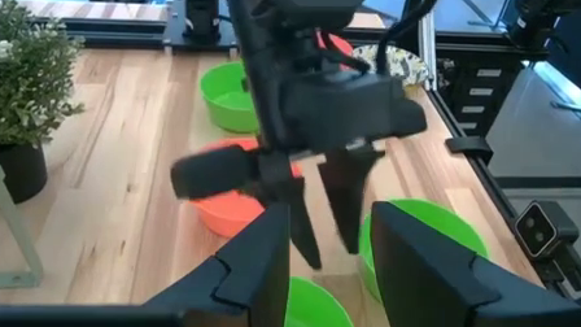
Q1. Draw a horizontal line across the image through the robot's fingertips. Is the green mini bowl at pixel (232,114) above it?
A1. Yes.

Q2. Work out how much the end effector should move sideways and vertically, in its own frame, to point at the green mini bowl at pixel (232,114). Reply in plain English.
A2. To line the gripper up with the green mini bowl at pixel (232,114) in its own frame, it should move 9.1 cm to the left and 8.5 cm down.

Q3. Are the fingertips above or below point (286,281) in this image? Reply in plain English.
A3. The fingertips appear above point (286,281) in the image.

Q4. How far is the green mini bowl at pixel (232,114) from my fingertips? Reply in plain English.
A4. The Euclidean distance from the gripper fingertips to the green mini bowl at pixel (232,114) is 44.0 cm.

